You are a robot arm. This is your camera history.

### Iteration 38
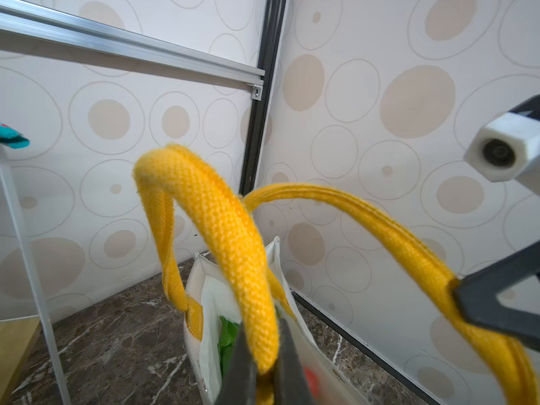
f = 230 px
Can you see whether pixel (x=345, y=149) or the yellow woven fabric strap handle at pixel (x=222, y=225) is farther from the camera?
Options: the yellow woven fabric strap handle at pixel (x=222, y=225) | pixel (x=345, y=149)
pixel (x=345, y=149)
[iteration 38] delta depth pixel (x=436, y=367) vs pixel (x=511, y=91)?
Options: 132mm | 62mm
132mm

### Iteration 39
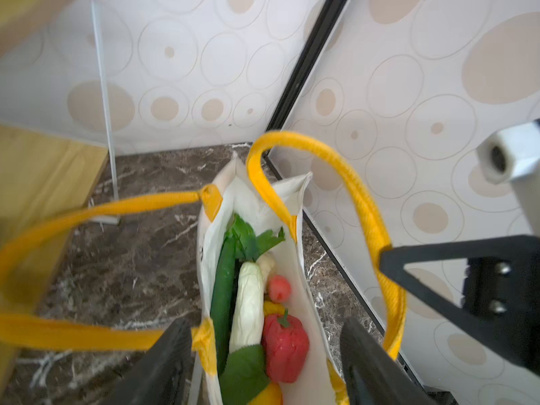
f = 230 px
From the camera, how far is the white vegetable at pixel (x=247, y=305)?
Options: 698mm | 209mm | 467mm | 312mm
312mm

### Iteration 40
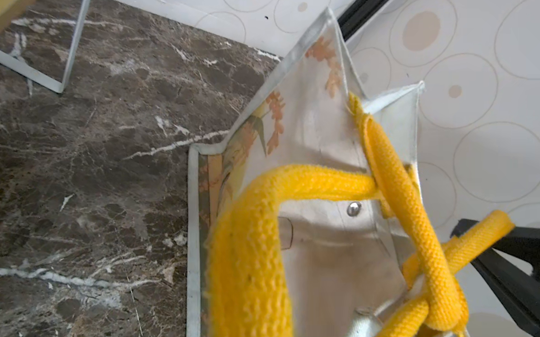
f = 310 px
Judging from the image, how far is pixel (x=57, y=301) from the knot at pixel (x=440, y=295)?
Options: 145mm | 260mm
260mm
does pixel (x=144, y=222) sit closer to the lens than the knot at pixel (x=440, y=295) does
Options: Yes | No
No
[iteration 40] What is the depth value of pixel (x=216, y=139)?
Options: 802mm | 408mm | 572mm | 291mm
408mm
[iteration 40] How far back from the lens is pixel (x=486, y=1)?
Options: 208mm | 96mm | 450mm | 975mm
450mm
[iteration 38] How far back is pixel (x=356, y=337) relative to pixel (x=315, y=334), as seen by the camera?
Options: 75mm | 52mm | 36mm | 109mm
75mm
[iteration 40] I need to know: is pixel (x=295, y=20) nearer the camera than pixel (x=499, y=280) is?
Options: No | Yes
No
